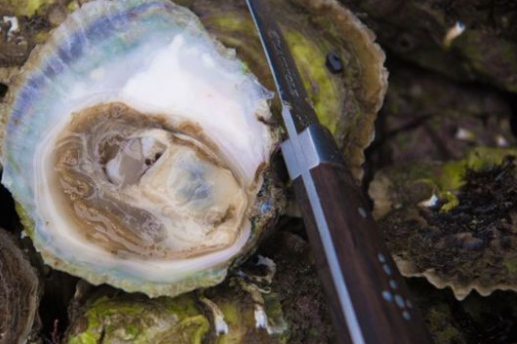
Give me the width of the open oyster @ (138,148), please. Answer in meters.
=> Approx. 0.088m
Quick one: depth of the brown shell @ (462,219)? Answer in meters.
=> Approx. 0.254m
Now determine: the metal bolster or the open oyster @ (138,148), which is farther from the camera?
=> The open oyster
